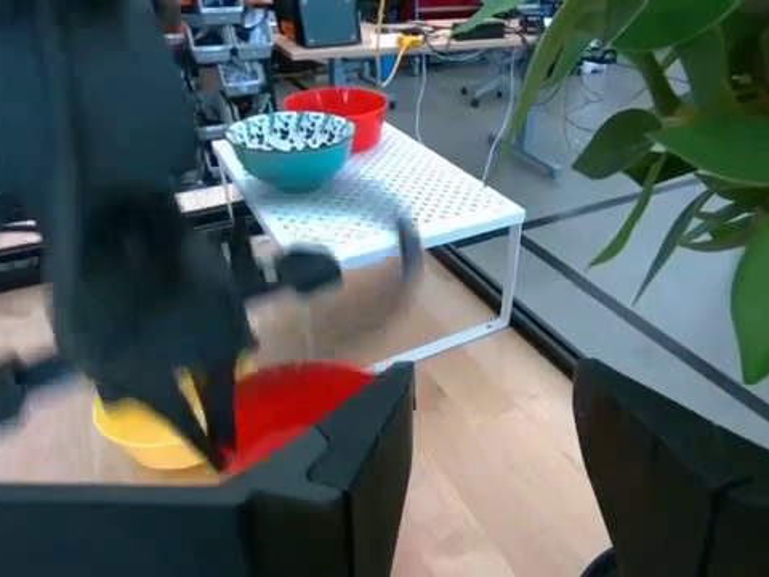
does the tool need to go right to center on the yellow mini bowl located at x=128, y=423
No

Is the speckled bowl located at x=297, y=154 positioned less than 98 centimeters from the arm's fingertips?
Yes

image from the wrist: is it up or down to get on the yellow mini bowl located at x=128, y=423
Down

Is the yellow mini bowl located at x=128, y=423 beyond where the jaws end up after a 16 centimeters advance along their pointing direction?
Yes

